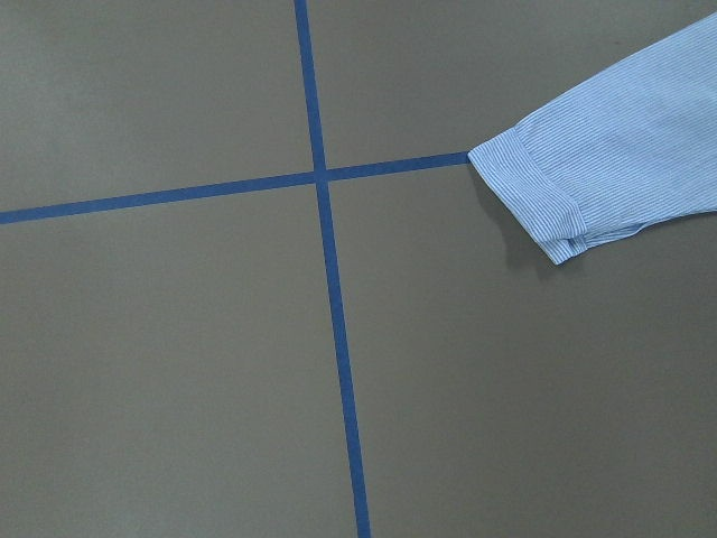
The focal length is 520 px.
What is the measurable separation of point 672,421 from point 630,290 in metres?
0.106

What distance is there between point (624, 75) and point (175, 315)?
1.362ft

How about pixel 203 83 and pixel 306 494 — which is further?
pixel 203 83

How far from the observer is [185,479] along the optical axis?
408mm

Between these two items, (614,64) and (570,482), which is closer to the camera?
(570,482)

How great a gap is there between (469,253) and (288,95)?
0.649 ft

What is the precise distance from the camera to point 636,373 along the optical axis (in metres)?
0.407

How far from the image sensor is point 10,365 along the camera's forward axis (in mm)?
418

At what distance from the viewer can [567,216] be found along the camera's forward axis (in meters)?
0.396

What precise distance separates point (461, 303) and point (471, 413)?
86mm

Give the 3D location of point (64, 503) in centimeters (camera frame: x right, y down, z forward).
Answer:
(-23.2, 18.3, 40.9)

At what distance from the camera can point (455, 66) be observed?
1.413 feet

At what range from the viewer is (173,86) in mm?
434

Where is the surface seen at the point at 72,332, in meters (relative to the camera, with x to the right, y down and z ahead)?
(-0.231, 0.049, 0.419)

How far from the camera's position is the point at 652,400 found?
0.405 metres

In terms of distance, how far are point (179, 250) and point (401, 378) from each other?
20.6cm

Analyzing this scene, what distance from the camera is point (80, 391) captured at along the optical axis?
415mm

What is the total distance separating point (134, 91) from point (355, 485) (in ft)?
1.207

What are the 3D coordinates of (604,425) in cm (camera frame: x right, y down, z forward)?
(19.1, 11.9, 40.5)

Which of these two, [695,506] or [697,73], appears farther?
[697,73]

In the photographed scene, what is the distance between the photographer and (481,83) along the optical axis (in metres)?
0.429
